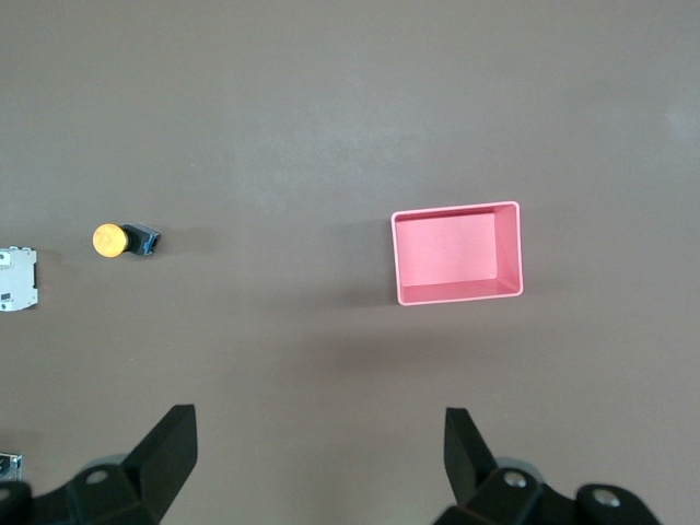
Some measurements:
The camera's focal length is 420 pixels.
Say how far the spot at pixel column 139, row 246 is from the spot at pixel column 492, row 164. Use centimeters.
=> roughly 45.8 centimeters
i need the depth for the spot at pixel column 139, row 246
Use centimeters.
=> roughly 52.8 centimeters
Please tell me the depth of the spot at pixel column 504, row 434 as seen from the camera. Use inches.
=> roughly 22.8 inches
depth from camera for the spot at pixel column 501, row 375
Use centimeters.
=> roughly 57.0 centimeters
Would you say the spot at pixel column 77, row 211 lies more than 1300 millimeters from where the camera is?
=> no
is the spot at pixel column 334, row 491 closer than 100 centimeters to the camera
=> yes
